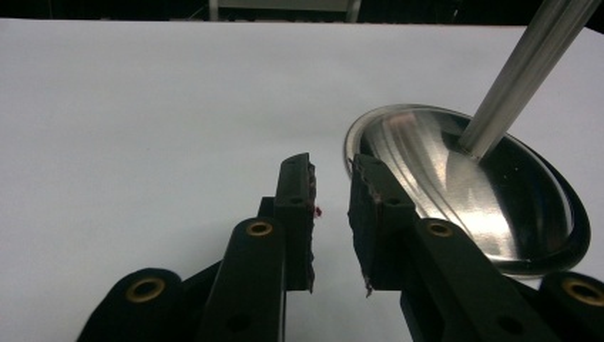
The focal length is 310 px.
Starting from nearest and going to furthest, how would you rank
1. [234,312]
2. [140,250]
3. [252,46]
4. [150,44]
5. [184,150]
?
1. [234,312]
2. [140,250]
3. [184,150]
4. [150,44]
5. [252,46]

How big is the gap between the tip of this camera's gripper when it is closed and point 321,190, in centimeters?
5.7

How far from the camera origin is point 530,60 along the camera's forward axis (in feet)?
0.463

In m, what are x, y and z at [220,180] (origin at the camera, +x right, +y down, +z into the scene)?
(-0.043, 0.005, 0.164)

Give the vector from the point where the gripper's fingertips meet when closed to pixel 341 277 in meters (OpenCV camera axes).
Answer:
(0.007, 0.043, 0.021)

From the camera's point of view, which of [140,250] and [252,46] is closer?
[140,250]

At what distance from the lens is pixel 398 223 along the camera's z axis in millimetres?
75

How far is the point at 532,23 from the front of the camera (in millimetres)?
138

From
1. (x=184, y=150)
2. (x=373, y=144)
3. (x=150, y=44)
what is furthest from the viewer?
(x=150, y=44)

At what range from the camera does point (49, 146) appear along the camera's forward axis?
0.536ft

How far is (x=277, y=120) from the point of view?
21.0 cm

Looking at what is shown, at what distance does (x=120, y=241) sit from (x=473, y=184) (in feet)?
0.610

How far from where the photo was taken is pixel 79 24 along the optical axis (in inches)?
10.69

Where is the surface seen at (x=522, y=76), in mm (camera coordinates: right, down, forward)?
(105, -46, 146)

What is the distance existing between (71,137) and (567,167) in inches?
12.51

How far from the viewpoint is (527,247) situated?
154 millimetres

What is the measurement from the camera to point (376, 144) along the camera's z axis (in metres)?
0.197

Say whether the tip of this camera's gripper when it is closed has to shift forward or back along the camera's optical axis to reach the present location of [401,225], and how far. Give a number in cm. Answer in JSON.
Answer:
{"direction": "back", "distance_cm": 3.7}

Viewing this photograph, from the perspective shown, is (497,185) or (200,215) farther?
(497,185)

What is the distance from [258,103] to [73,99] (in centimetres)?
11.8

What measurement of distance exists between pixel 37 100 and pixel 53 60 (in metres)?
0.055

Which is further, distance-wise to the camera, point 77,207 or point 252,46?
point 252,46

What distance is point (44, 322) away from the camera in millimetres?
105

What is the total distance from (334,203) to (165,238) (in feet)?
0.270

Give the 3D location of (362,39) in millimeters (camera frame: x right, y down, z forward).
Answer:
(68, -148, 344)

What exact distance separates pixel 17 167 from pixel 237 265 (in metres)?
0.156

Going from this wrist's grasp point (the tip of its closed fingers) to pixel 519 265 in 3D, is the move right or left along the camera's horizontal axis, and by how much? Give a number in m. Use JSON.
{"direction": "right", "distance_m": 0.091}
